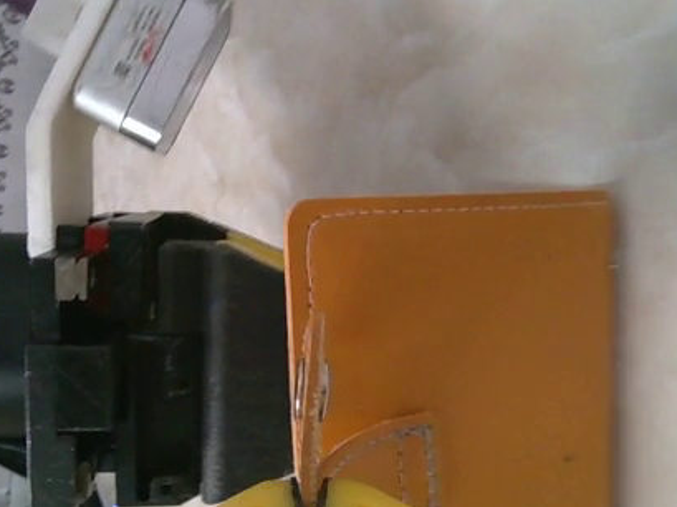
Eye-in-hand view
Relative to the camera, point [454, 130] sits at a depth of 194 mm.
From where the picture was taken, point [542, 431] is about 141 mm away.
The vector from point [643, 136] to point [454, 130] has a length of 58 mm.
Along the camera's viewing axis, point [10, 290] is 155 mm out.
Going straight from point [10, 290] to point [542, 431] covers 128 mm.
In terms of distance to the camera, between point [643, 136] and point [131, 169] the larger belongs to point [131, 169].
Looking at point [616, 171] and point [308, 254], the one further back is point [616, 171].
